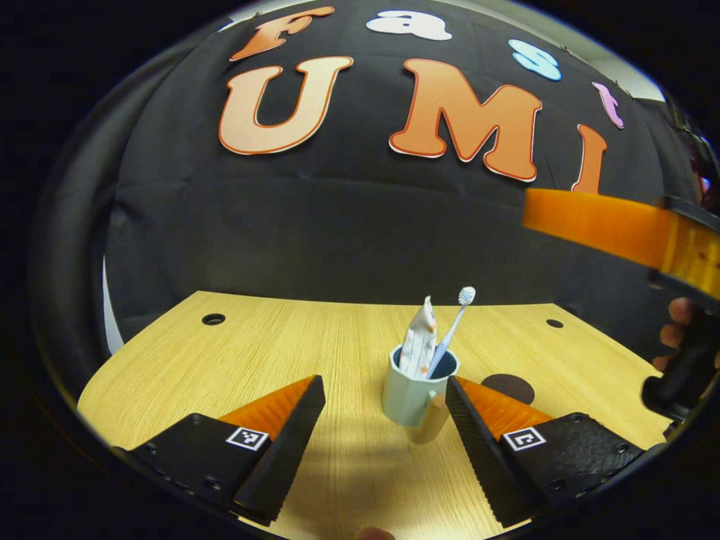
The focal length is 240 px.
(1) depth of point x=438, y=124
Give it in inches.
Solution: 16.5 inches
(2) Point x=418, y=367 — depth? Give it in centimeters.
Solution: 23.9 centimeters
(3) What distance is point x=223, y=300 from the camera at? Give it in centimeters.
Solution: 57.0 centimeters
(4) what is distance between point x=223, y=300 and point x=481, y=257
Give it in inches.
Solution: 27.4 inches
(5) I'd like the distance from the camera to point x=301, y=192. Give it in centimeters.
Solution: 49.5 centimeters
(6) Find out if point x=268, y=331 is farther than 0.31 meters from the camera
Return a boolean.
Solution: True
